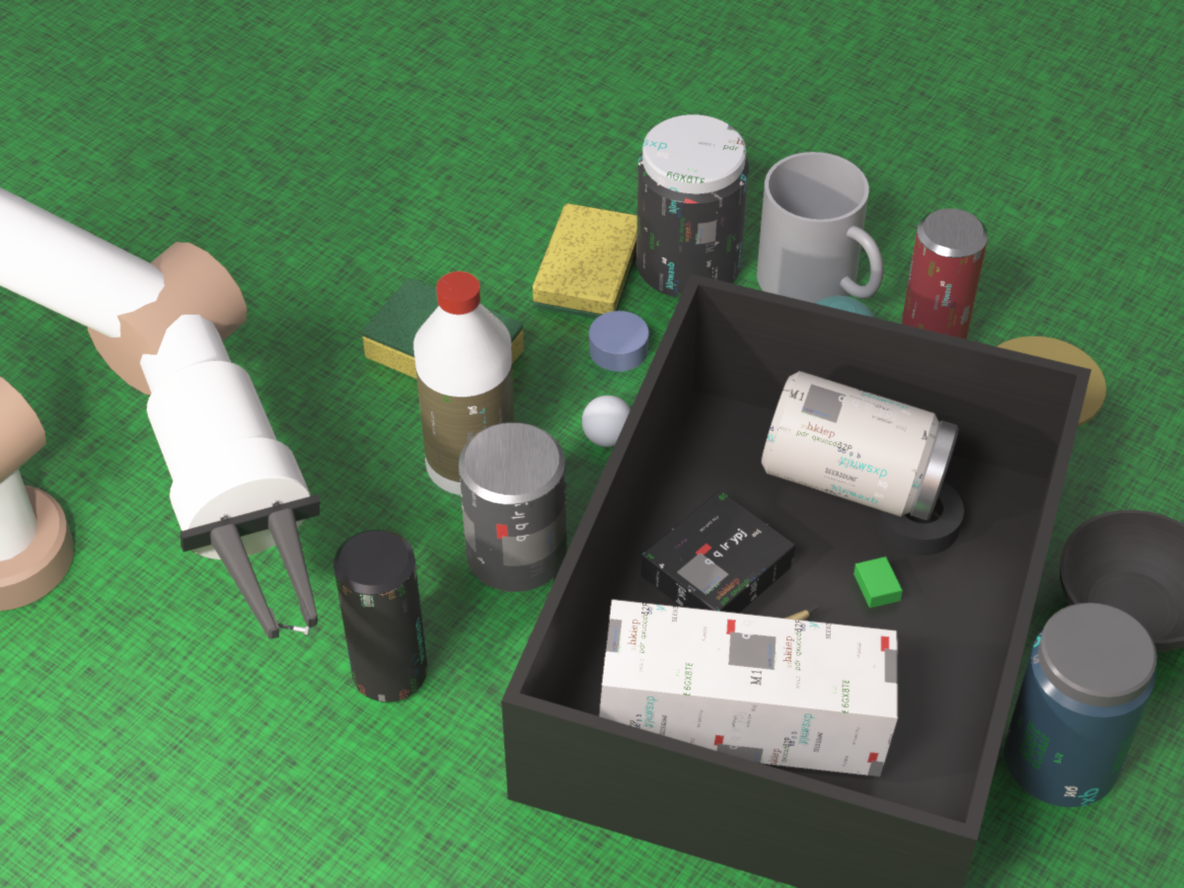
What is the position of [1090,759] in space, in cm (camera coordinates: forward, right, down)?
(125.0, 31.9, 20.2)

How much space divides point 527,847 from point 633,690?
0.13 metres

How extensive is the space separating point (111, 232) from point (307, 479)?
335 millimetres

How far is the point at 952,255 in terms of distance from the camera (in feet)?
4.79

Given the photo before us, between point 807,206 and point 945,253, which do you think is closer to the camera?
point 945,253

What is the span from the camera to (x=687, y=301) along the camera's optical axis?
4.733 feet

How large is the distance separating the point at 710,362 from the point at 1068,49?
0.56 meters

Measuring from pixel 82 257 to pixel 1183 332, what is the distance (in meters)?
0.87

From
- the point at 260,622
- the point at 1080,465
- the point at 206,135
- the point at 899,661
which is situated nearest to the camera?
the point at 260,622

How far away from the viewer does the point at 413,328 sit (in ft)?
5.08

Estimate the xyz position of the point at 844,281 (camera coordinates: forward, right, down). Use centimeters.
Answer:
(158.6, 20.5, -13.2)

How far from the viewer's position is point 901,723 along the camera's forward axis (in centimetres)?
134.1

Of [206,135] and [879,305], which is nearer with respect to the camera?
[879,305]

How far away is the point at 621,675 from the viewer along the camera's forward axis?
1.26m

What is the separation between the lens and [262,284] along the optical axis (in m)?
1.62

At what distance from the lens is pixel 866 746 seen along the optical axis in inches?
50.15

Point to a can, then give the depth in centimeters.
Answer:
[381, 615], 127.4 centimeters

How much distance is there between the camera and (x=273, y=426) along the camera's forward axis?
4.995ft
